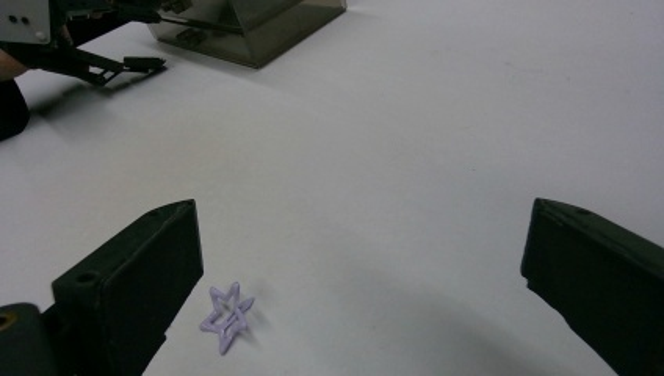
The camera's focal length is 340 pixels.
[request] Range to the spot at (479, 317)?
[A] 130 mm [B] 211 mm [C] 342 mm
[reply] [A] 130 mm
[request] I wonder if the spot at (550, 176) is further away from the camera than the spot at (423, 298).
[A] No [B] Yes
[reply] [B] Yes
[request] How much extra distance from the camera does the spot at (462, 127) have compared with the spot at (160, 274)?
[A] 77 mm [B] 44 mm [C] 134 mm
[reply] [C] 134 mm
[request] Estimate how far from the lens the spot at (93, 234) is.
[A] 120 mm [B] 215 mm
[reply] [B] 215 mm
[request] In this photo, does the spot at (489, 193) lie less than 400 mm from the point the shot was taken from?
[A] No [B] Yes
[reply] [B] Yes
